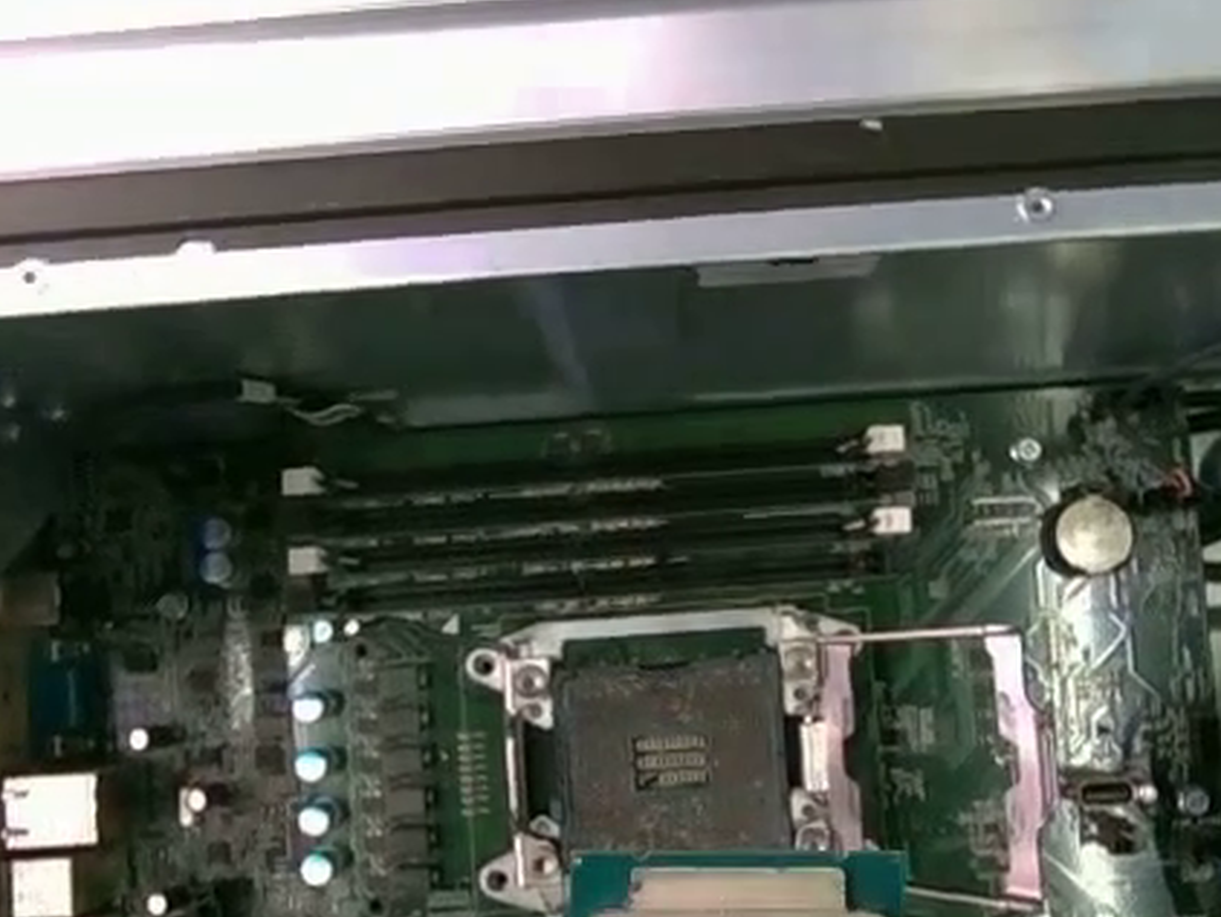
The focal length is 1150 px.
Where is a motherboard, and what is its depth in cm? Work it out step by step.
Location: (389, 672)
Edges: (41, 749), (1207, 769)
Size in the image = √((1207 − 41)² + (769 − 749)²) = 1166 px
Physical size ≈ 30.1 cm
Distance = focal length × physical size / size in the image = 1150 × 30.1 / 1166 = 29.7 cm
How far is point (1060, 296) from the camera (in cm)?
22.2
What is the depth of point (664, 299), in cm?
21.0
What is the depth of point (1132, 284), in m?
0.22
